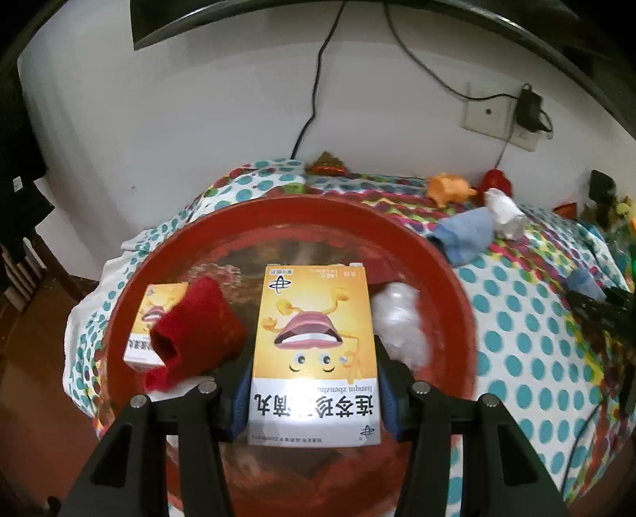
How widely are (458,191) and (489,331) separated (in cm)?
22.0

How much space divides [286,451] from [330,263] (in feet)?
0.608

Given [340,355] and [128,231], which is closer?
[340,355]

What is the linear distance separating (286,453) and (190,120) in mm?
522

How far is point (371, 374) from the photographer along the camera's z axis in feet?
0.289

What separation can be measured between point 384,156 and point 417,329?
1.058 feet

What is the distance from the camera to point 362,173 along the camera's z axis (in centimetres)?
40.6

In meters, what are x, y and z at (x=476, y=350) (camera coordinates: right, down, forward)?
(0.119, 0.056, 0.144)

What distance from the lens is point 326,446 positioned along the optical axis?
7.2 cm

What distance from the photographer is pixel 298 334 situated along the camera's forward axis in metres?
0.099

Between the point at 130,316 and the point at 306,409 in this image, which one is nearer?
the point at 306,409

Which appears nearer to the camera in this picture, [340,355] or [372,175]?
[340,355]

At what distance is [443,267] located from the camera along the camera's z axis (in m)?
0.199

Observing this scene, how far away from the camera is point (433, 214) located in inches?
12.46

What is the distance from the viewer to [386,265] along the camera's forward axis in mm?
216

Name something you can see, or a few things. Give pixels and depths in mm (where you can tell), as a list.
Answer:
- clear plastic wad (402,318)
- yellow medicine box (313,341): 97 mm
- round red tray (278,214): 297 mm
- red sock (195,334): 133 mm

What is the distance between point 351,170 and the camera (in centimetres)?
40.5

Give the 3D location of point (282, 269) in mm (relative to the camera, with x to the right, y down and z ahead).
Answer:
(-16, -2, 119)
